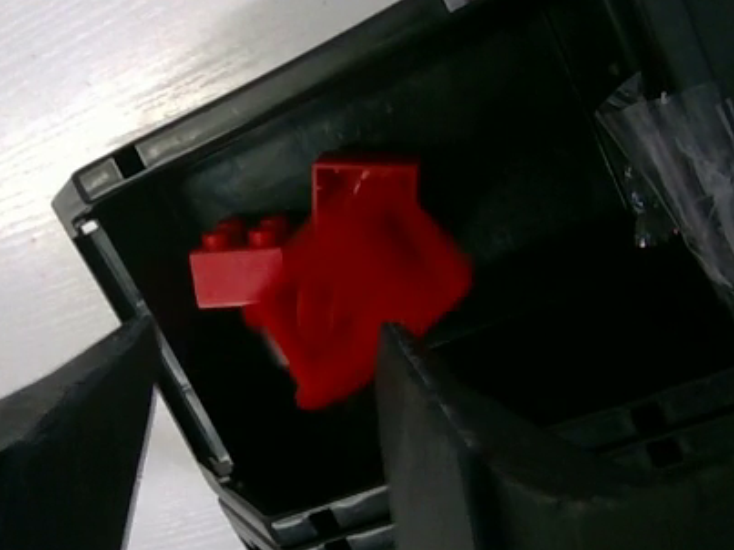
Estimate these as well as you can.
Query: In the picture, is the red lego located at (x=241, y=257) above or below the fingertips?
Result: above
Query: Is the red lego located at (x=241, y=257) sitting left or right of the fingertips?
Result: left
